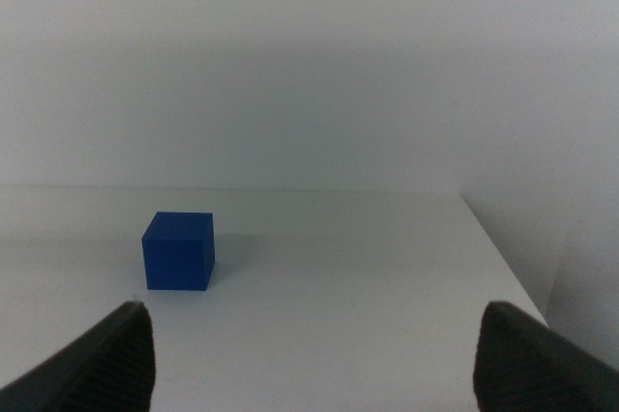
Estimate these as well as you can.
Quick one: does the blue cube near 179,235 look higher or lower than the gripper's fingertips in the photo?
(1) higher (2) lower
(1)
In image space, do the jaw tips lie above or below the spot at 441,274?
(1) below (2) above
(1)
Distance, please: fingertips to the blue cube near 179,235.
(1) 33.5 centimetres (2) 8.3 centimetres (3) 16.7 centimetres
(1)
